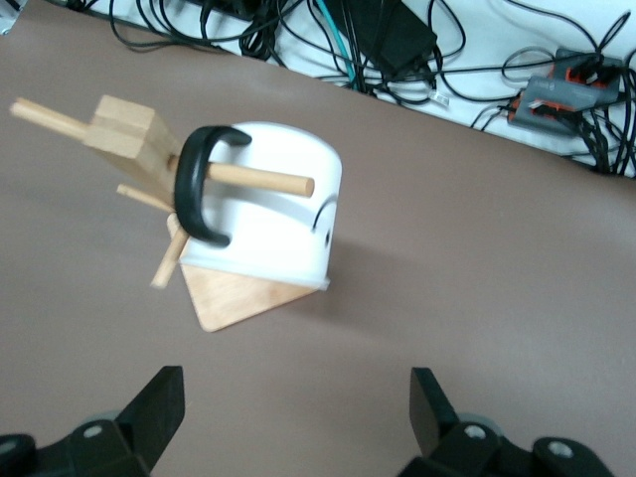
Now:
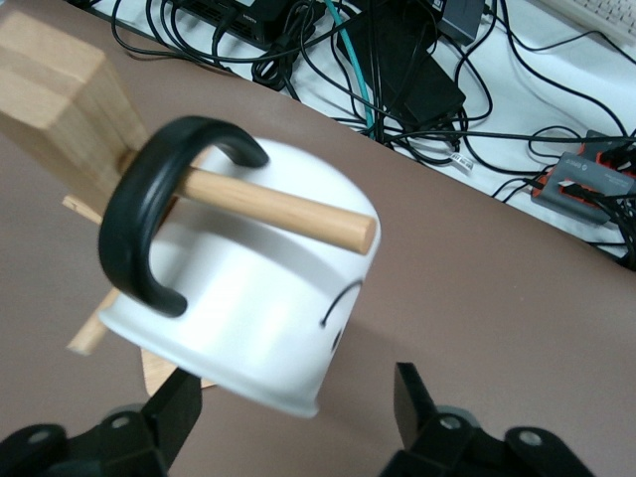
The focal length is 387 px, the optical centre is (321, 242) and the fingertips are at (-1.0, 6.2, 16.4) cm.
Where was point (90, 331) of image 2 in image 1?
[165, 268]
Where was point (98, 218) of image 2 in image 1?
[156, 199]
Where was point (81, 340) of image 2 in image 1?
[160, 275]
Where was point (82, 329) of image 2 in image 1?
[160, 268]
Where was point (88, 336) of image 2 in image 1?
[165, 272]
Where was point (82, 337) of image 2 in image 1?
[161, 273]
